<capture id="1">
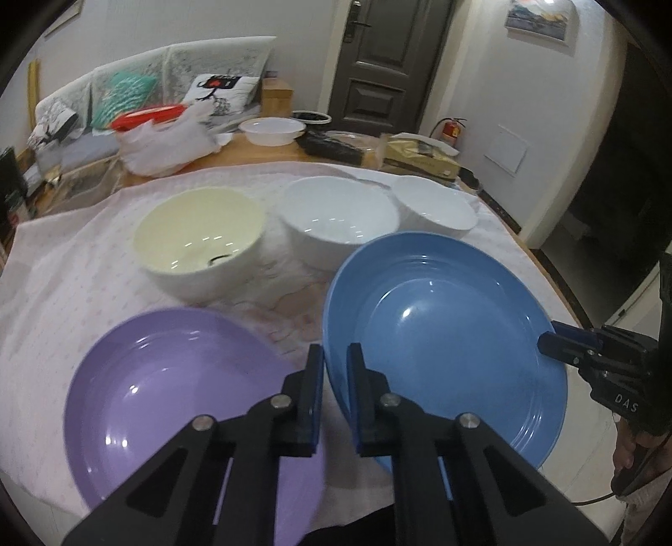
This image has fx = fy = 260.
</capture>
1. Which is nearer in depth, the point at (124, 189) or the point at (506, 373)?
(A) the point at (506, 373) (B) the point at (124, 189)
A
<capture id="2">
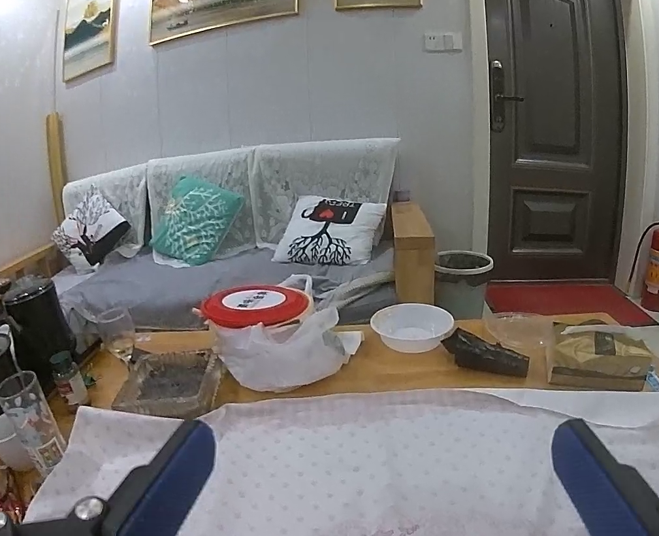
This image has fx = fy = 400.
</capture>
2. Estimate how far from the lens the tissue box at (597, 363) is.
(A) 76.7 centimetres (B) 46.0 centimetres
B
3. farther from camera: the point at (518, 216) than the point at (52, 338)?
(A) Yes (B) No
A
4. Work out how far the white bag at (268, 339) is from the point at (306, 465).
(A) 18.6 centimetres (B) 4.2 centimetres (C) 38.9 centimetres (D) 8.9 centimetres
A
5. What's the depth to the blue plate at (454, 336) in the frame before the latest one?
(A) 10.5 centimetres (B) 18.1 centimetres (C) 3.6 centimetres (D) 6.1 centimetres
B
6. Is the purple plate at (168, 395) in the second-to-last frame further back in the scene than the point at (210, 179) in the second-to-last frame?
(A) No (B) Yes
A
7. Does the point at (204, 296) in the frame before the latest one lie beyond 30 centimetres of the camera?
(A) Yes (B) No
B
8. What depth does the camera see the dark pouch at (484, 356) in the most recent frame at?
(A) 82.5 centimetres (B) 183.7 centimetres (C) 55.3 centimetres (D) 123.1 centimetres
C
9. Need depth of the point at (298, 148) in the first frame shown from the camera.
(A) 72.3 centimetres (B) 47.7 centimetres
B
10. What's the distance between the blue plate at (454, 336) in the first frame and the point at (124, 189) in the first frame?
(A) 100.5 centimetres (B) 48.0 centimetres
B
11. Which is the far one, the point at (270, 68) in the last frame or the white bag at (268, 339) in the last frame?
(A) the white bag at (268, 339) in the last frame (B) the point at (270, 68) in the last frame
B
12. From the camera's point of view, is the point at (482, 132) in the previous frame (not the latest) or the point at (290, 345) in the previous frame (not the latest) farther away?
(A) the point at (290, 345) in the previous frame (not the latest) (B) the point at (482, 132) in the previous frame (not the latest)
B
